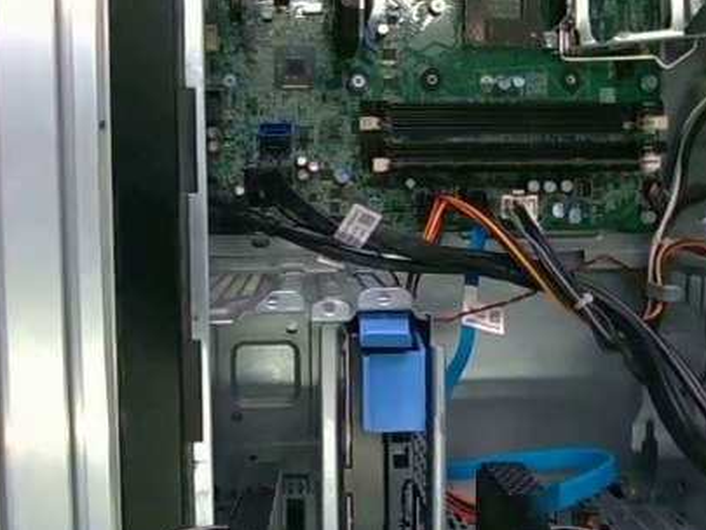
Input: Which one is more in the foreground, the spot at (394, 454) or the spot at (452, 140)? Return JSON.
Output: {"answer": "spot at (394, 454)"}
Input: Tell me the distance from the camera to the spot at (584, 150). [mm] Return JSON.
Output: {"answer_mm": 359}
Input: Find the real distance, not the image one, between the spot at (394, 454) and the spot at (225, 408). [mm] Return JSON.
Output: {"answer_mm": 166}
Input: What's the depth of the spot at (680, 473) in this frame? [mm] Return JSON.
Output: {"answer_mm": 373}
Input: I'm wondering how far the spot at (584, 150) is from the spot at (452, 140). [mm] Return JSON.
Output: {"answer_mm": 70}
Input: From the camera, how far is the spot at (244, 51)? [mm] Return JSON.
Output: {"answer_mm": 348}
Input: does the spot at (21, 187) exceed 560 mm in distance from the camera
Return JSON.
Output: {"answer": false}
